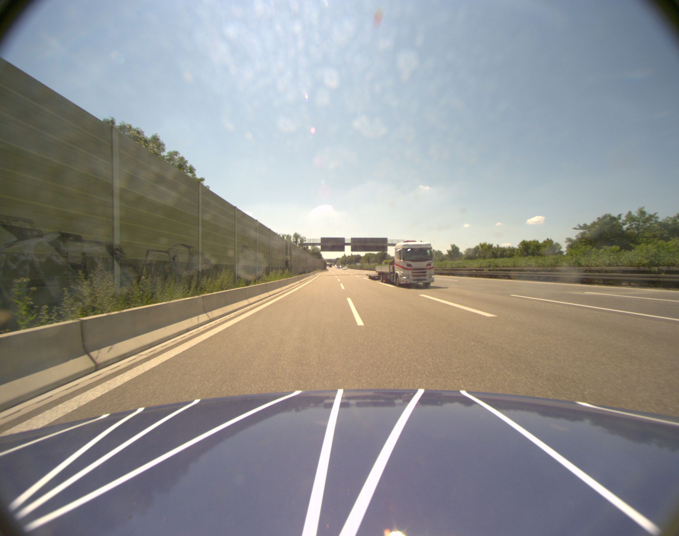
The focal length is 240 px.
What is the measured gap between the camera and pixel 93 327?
4067 mm

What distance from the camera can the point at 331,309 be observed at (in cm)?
968

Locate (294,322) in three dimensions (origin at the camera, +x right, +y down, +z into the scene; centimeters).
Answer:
(-151, 165, 769)

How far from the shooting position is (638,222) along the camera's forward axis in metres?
31.4

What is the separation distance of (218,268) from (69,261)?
6.93 meters

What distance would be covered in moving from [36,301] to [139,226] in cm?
323

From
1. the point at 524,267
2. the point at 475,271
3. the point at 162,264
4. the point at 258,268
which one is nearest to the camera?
the point at 162,264

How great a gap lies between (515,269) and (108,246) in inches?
1076

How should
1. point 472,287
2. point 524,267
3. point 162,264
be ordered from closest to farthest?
point 162,264 < point 472,287 < point 524,267

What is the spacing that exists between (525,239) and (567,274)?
37.7 m

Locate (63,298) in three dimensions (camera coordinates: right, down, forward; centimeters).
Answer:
(-547, 55, 471)

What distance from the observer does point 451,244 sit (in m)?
76.5

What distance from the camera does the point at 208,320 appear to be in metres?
7.45

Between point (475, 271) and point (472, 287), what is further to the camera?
point (475, 271)

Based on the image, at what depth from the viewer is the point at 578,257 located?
16800 millimetres

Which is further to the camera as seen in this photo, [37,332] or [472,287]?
[472,287]

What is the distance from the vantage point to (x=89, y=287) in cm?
503

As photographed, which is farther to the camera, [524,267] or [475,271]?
[475,271]

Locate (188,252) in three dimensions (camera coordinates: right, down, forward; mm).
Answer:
(-6259, -749, 9806)

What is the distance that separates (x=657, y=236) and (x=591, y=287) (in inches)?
1064

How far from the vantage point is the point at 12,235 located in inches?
176

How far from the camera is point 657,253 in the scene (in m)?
13.6

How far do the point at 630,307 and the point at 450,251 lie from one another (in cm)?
7344
